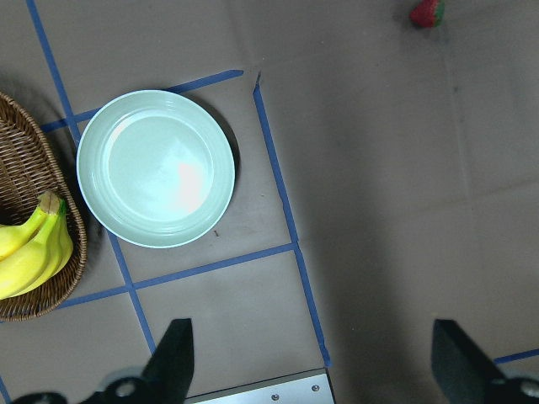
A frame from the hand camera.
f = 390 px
The plate is approximately nineteen centimetres in width.
The range from the camera to the plate is fifty centimetres.
